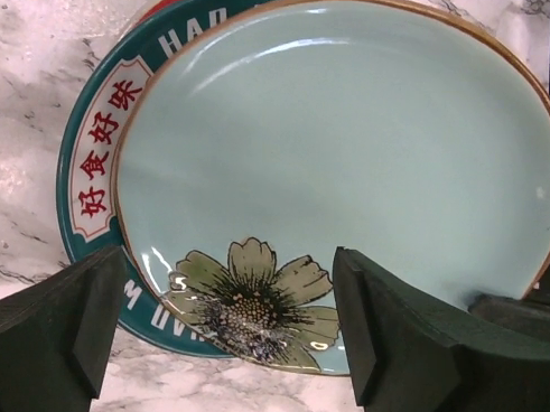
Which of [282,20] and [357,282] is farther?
[282,20]

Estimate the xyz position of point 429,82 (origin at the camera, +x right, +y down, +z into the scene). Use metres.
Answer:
(0.055, -0.044, 0.160)

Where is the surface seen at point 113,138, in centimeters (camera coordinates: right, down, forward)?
(-7.1, -3.0, 18.9)

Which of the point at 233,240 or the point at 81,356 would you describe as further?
the point at 233,240

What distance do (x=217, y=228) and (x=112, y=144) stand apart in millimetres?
61

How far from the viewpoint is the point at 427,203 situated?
0.631 ft

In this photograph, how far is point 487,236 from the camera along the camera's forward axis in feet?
0.659

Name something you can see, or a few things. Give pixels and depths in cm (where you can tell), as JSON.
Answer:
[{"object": "flower", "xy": [250, 305]}, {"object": "red-and-teal plate", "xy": [99, 153], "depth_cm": 18.9}]

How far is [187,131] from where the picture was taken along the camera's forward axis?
0.172 m

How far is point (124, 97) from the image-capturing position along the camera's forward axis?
0.187 metres

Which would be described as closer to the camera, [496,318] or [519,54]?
[496,318]

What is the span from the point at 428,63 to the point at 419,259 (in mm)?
92

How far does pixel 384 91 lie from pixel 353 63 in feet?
0.055

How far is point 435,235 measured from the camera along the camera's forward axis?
0.201m

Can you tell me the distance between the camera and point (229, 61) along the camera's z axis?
0.507 ft

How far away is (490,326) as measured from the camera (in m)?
0.085

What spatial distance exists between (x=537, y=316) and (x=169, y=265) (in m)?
0.173

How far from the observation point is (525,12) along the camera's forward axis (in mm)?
307
